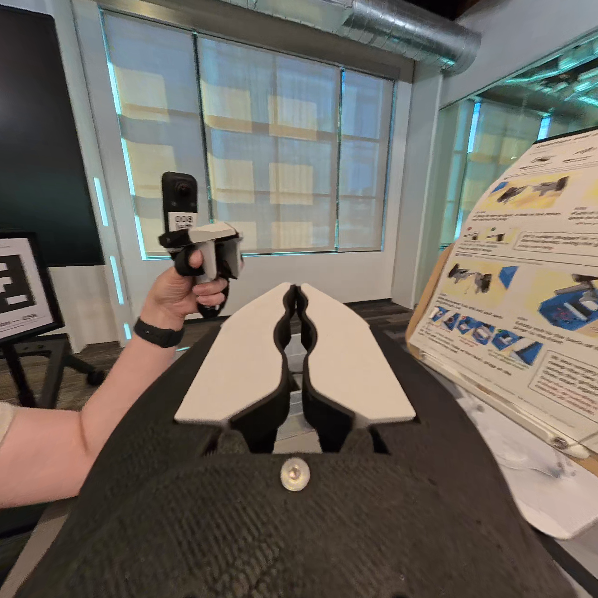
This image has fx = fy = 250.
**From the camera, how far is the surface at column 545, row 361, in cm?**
Around 31 centimeters

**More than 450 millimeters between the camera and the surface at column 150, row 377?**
No

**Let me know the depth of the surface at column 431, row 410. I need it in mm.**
Around 66 millimeters

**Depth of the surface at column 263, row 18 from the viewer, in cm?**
Around 228 centimeters

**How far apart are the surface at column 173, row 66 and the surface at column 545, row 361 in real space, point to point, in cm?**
Around 332 centimeters

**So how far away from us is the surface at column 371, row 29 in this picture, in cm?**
Around 212 centimeters

